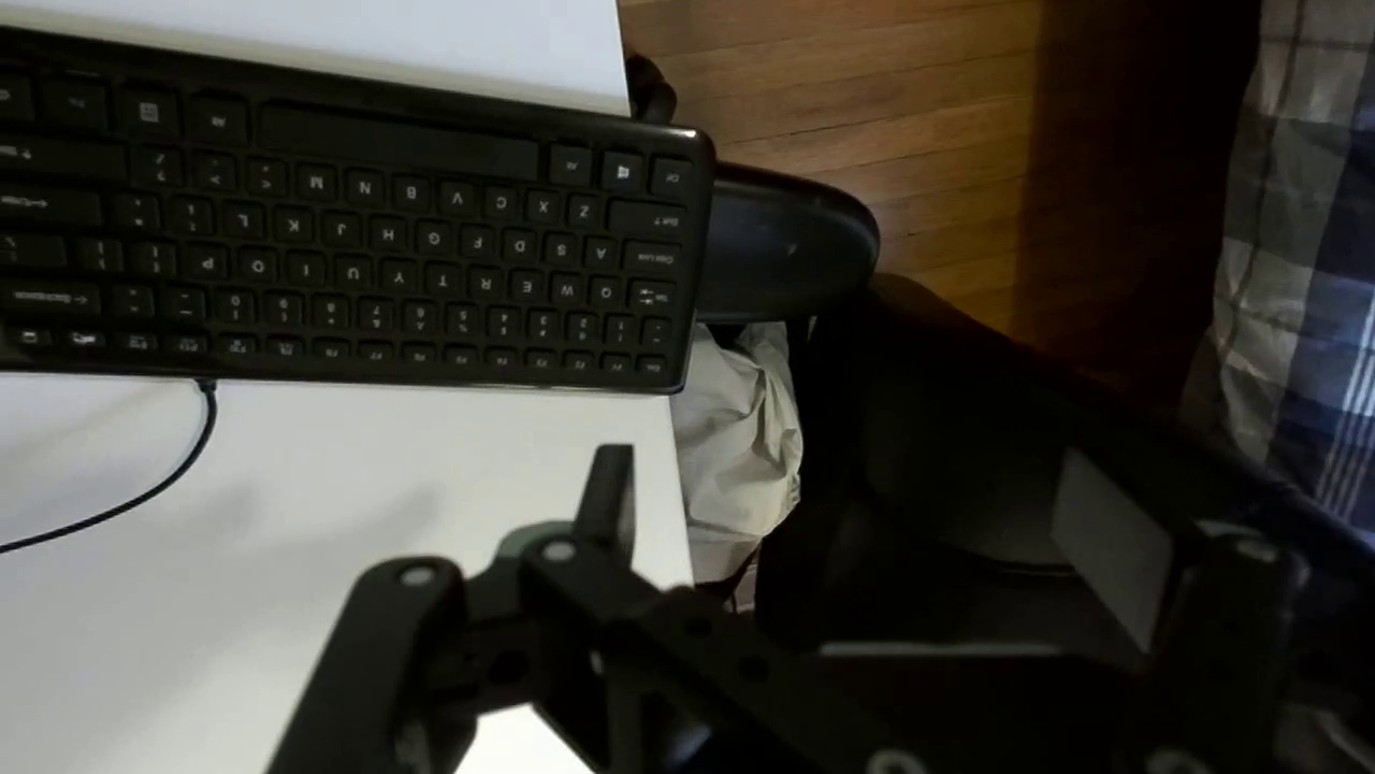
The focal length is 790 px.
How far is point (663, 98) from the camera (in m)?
0.999
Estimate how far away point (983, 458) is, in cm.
56.3
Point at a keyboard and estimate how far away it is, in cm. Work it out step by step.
Pixel: (279, 224)
Edge pixels: (342, 381), (358, 80)
Apparent span = √((358 - 342)² + (381 - 80)²) = 301 px
Actual span ≈ 13.4 cm
Depth = focal length · actual span / apparent span = 790 · 13.4 / 301 = 35.2 cm
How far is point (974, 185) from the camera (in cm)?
126.6
